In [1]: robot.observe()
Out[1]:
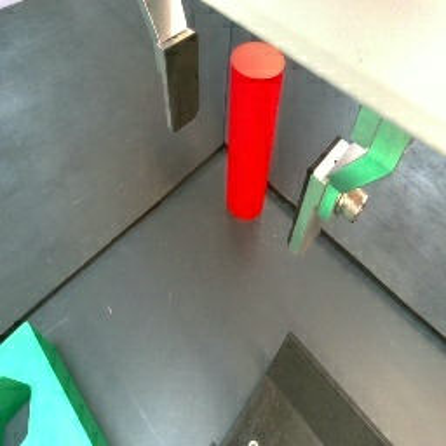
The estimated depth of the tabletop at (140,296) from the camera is 0.309 m.
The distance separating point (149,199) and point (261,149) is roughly 0.157 m.
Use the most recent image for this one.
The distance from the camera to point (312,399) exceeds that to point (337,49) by 0.172 m.
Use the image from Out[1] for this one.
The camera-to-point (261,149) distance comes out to 0.289 m.
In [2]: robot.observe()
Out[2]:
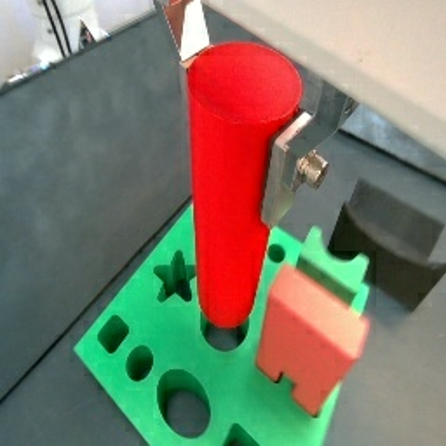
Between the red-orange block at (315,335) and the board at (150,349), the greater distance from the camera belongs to the board.
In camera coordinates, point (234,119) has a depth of 0.122 m.
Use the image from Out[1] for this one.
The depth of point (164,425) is 0.250 m.
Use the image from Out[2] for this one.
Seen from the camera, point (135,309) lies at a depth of 0.301 m.
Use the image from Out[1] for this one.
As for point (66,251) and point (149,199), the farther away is point (149,199).
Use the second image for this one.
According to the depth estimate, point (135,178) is 0.396 m from the camera.
